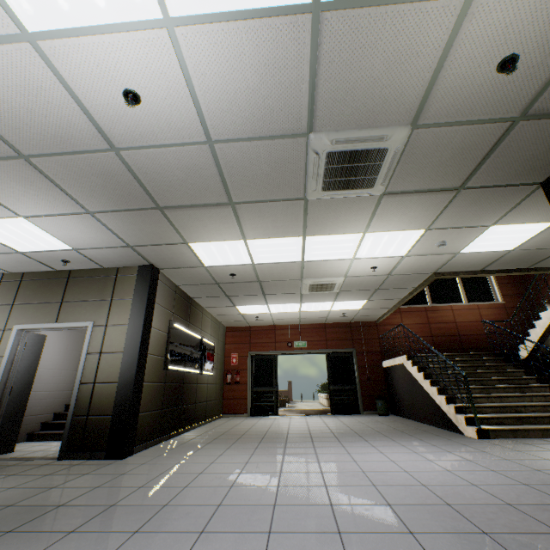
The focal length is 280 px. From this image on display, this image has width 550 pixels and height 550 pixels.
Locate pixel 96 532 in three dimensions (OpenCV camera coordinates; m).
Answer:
(-1.33, 1.93, 2.06)

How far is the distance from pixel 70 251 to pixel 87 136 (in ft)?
9.78

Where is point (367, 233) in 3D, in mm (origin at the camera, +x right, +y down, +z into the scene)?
(1531, -691, 4559)

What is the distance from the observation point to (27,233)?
429 cm

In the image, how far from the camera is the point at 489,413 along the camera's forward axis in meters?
5.66

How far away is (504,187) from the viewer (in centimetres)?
356

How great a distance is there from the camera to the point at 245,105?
2434 millimetres

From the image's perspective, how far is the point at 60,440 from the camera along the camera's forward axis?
598 centimetres

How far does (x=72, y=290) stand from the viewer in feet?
17.8

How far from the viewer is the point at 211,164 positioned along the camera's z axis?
3.07 metres

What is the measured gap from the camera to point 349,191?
136 inches

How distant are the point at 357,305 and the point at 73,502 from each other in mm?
7646

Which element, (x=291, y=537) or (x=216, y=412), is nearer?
(x=291, y=537)

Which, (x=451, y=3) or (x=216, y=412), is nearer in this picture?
(x=451, y=3)

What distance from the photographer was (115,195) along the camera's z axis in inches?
138

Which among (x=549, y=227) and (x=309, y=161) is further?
(x=549, y=227)

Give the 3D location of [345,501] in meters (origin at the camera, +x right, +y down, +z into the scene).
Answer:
(0.64, 2.05, 2.49)

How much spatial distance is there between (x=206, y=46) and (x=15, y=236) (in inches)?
175

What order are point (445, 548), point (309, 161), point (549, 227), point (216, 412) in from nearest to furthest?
point (445, 548)
point (309, 161)
point (549, 227)
point (216, 412)

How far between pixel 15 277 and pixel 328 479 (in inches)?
268

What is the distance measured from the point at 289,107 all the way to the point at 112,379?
495 cm

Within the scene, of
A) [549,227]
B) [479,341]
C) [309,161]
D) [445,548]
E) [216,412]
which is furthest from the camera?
[479,341]

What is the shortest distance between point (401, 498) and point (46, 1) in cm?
468
